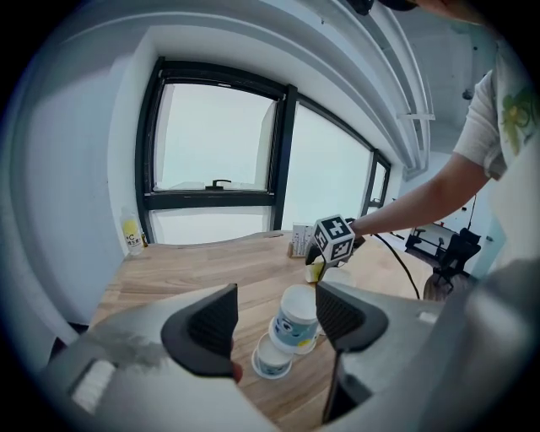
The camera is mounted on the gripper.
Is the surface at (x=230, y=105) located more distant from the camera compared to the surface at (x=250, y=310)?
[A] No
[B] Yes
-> B
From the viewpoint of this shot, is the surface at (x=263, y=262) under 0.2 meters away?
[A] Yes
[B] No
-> B
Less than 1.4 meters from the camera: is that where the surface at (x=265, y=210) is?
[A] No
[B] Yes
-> B
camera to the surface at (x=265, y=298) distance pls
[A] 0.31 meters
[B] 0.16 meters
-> A
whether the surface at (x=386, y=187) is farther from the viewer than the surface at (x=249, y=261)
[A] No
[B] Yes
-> B
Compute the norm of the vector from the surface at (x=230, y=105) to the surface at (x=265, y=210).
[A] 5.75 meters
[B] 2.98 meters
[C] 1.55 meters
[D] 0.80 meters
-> D
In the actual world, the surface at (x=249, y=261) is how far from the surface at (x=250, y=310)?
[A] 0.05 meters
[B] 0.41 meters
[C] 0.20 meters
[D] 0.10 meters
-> C
